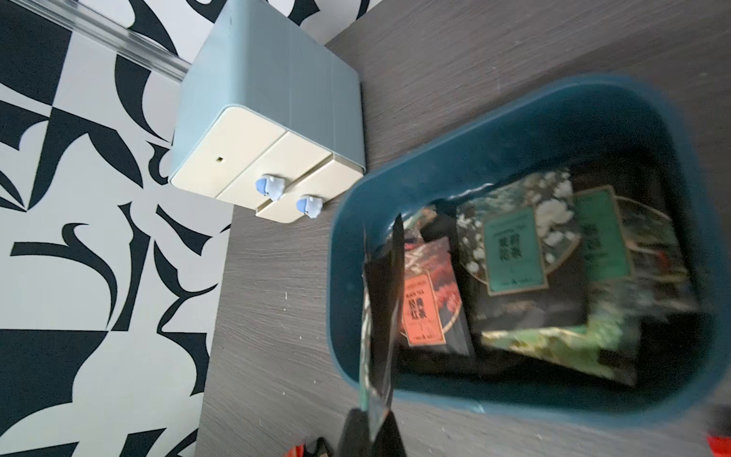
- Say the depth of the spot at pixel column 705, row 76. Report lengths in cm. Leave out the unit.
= 18.2
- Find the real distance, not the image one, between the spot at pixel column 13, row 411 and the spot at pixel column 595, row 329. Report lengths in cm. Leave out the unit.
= 74.5
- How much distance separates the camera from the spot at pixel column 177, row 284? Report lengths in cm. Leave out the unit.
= 63.8
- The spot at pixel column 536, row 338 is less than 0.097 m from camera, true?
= no
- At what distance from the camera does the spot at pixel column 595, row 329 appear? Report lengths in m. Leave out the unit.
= 0.167
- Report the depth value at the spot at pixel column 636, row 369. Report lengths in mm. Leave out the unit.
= 156
